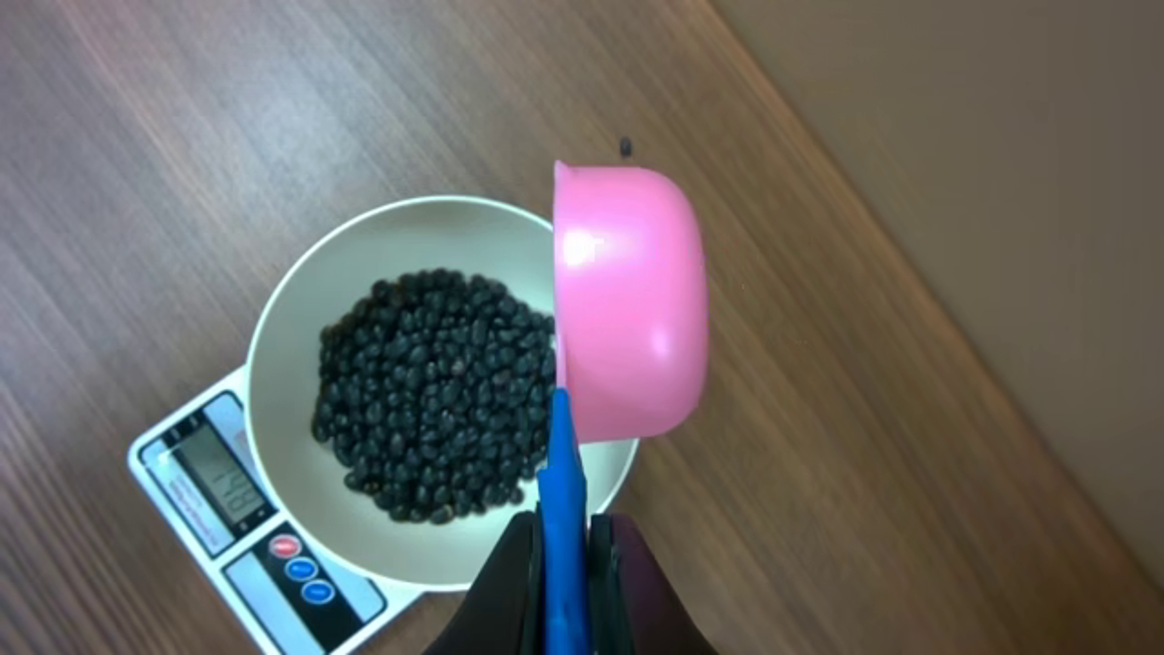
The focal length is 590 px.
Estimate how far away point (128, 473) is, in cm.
30.8
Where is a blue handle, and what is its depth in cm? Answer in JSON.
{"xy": [559, 479], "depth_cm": 8.4}
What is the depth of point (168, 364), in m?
0.322
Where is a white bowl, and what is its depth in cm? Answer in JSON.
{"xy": [462, 233], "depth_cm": 28.9}
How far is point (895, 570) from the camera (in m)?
0.389
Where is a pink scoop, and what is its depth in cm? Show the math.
Location: (628, 248)
Edge pixels: (555, 302), (706, 299)
Apparent size = sqrt((706 - 555)^2 + (302 - 299)^2) = 151 px
True size ≈ 3.3 cm
Distance from the camera = focal length * true size / apparent size = 590 * 3.3 / 151 = 12.9 cm
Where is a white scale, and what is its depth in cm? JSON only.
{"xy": [310, 606], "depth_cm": 29.8}
